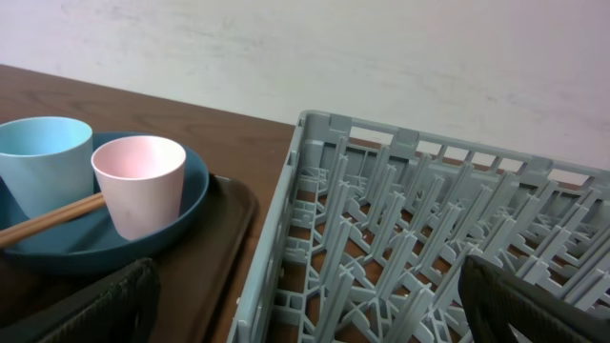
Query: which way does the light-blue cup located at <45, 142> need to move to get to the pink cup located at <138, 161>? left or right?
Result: Right
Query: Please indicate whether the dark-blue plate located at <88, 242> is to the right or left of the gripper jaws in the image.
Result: Left
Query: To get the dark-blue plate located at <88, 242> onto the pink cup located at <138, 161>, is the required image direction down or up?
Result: Up
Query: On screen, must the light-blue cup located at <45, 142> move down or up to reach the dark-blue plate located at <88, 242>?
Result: Down
